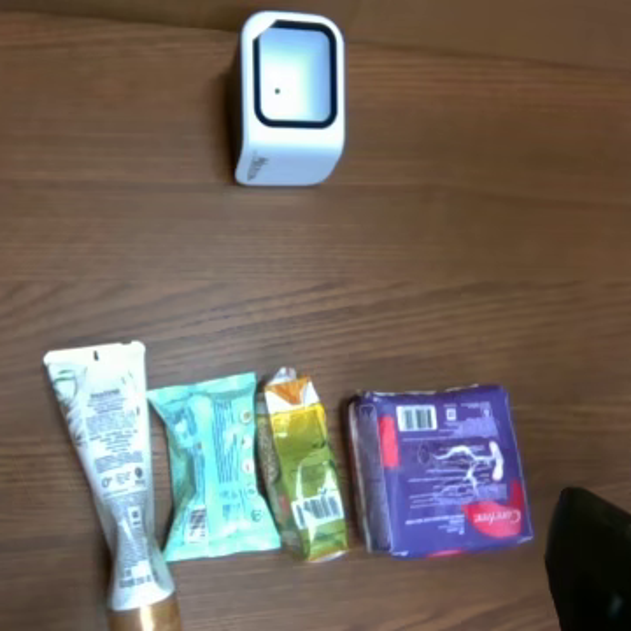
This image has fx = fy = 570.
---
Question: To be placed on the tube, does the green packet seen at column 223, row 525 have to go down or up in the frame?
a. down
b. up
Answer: b. up

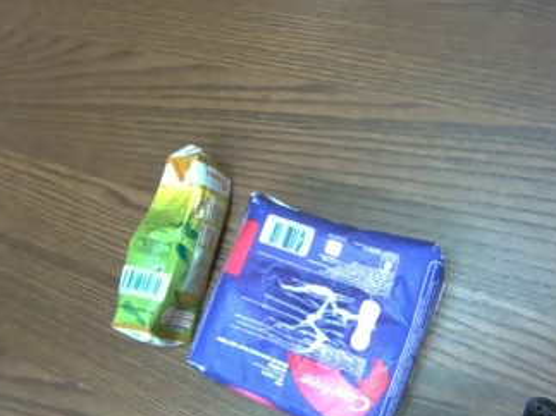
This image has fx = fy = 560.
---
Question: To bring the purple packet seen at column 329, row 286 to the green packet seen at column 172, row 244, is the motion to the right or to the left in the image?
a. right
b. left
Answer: b. left

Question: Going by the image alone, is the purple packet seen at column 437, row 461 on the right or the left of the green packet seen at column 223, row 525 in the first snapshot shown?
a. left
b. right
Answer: b. right

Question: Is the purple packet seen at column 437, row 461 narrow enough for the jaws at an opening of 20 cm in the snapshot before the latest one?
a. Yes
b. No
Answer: a. Yes

